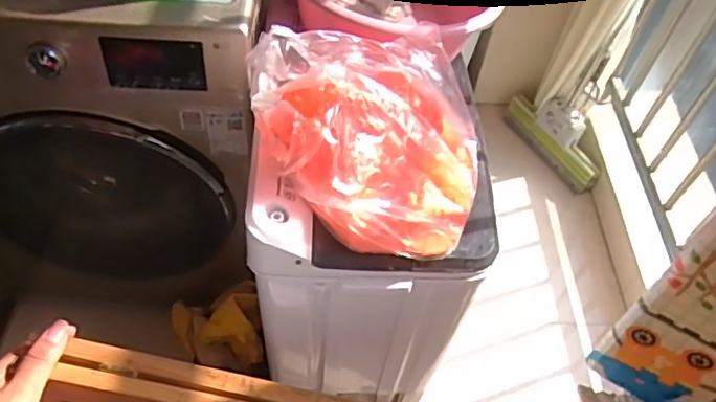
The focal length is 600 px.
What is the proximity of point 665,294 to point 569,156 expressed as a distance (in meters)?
0.903

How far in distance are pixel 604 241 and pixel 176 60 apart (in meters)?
1.289

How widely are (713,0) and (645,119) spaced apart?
33.5 cm

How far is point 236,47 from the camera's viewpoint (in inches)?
33.96

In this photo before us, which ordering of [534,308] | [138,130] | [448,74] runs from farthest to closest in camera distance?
[534,308]
[138,130]
[448,74]

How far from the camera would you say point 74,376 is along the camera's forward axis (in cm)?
42.6

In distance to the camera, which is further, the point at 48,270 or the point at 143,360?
the point at 48,270

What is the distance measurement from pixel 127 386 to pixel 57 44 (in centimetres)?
61.5

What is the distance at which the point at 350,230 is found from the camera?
0.763m

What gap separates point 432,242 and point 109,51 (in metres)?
0.537

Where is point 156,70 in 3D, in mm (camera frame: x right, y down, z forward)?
(-300, -194, 887)

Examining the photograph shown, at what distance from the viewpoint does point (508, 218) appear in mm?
1733

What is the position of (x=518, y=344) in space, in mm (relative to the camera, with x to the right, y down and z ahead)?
(417, 373, 1546)

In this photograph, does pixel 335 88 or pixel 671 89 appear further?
pixel 671 89

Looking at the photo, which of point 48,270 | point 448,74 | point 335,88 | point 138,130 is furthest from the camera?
point 48,270

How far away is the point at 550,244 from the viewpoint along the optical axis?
5.400 ft

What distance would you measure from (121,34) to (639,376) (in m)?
1.030

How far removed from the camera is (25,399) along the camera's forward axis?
0.406m

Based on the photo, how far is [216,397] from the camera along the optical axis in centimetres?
42.7

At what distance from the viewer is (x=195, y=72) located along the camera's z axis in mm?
888

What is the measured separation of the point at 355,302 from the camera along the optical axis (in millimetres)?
854

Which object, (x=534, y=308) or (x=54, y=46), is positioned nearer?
(x=54, y=46)

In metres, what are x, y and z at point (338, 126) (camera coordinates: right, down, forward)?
(-0.023, -0.090, 0.717)
